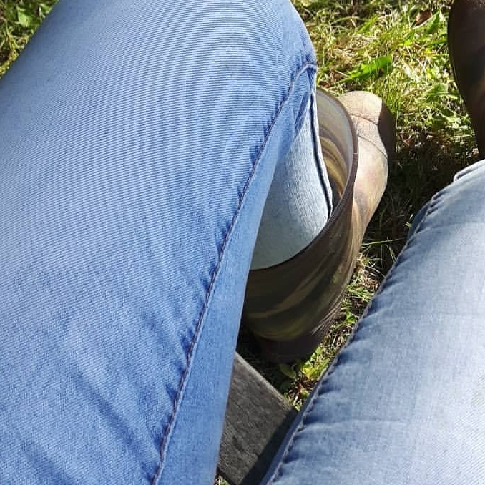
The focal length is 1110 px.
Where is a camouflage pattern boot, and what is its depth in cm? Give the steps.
Position in the image: (335, 250)
Edge pixels: (275, 359), (378, 97)
Apparent size = √((378 - 275)² + (359 - 97)²) = 282 px
Physical size ≈ 28.0 cm
Depth = focal length × physical size / apparent size = 1110 × 28.0 / 282 = 110.2 cm
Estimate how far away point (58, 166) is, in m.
0.764
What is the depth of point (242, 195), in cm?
80.9
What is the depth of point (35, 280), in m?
0.733
